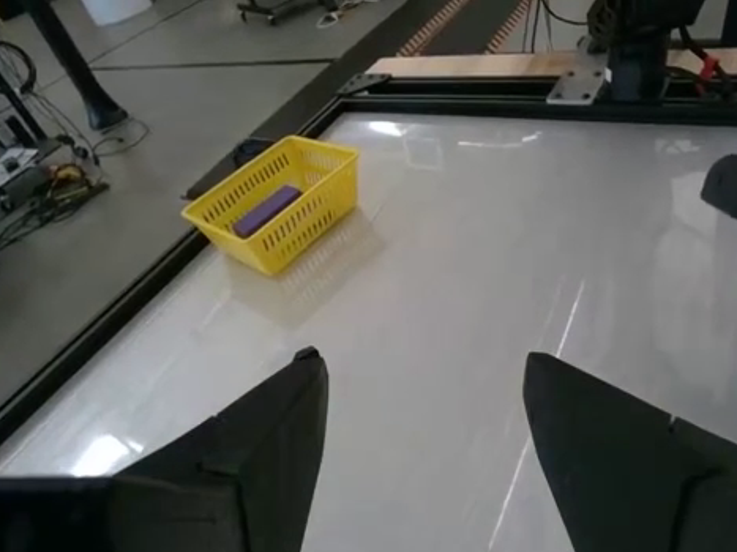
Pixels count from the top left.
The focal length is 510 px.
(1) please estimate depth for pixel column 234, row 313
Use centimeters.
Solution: 46.1
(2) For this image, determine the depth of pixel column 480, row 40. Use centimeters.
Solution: 278.8
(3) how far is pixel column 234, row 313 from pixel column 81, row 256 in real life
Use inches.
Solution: 86.9
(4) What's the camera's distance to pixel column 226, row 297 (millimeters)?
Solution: 480
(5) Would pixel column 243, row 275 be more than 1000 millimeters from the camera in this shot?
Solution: no
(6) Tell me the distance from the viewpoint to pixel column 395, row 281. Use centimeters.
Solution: 43.8
